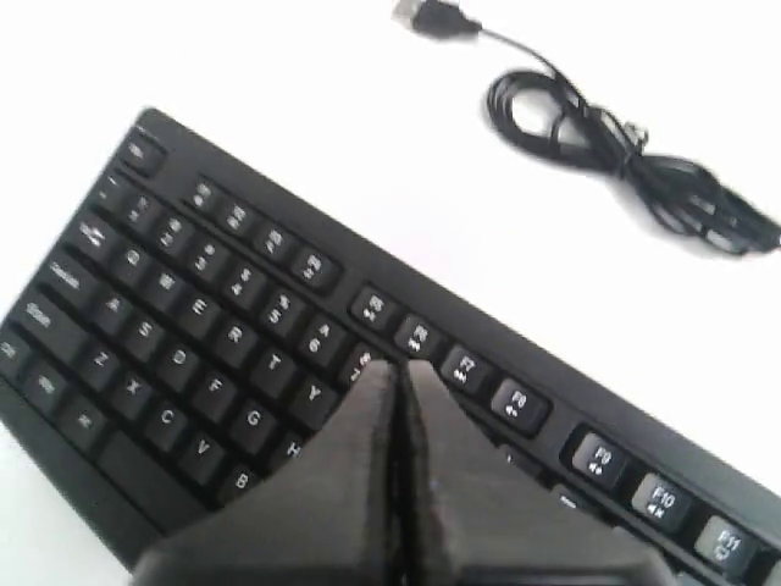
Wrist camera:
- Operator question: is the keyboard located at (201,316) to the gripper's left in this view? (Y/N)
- Y.
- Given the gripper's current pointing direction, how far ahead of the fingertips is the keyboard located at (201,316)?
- About 0.107 metres along the axis.
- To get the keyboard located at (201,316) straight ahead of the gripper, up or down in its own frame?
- It's down in the gripper's frame.
